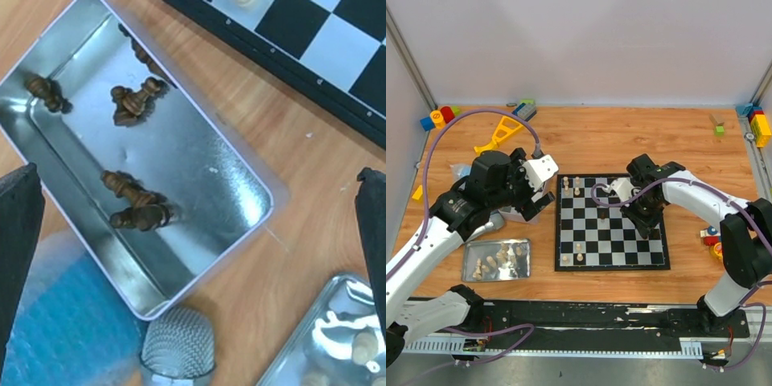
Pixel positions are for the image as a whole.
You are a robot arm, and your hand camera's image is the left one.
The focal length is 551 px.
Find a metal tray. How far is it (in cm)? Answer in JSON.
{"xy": [195, 141], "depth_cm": 38.0}
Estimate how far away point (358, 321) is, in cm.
33.5
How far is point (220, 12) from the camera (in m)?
0.360
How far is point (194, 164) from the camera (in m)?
0.379
